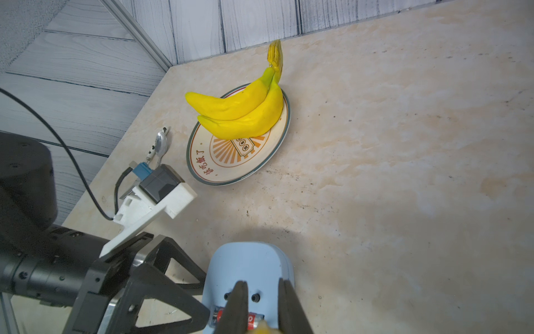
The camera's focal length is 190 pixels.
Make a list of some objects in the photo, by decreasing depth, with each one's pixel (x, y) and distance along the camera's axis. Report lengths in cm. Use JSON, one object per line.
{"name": "metal spoon", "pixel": [161, 145], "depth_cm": 40.8}
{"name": "round plate", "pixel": [211, 160], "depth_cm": 32.3}
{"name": "yellow banana", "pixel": [260, 120], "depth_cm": 27.0}
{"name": "yellow banana", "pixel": [235, 107], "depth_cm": 26.6}

